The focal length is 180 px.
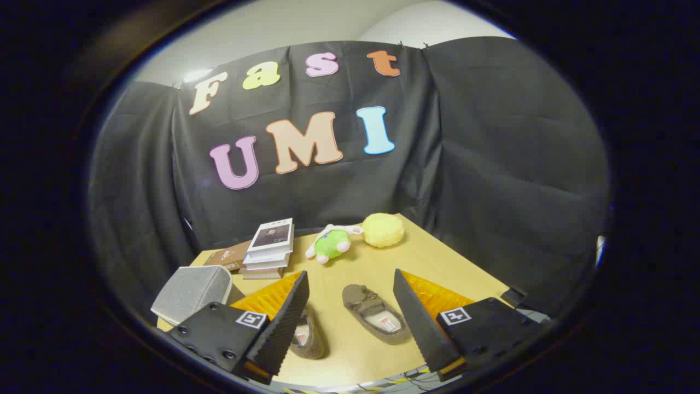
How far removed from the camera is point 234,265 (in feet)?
1.791

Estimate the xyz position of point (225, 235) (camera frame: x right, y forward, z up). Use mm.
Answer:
(-821, 909, -225)

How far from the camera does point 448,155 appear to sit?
0.942 meters

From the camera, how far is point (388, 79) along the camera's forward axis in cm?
87.4

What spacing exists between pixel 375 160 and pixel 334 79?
64.2 centimetres

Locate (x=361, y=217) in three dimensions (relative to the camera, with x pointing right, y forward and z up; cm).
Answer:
(3.9, 104.1, -9.0)

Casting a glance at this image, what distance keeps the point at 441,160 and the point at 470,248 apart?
25.50 inches

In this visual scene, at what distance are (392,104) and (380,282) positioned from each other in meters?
1.060

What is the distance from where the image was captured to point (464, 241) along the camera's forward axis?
920mm

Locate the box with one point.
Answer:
(191,293)

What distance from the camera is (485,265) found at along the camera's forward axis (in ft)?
2.449

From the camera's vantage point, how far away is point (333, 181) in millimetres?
1001

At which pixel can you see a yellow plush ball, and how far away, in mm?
(383, 230), 644 mm

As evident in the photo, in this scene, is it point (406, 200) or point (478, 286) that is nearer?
point (478, 286)

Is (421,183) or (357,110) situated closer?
(357,110)

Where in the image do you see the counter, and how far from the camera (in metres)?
(437,262), 0.517 metres

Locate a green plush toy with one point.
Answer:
(331, 244)

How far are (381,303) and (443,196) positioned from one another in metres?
0.946

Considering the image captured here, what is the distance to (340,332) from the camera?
0.315m

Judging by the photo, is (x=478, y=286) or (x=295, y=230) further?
(x=295, y=230)

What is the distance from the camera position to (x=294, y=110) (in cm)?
84.7
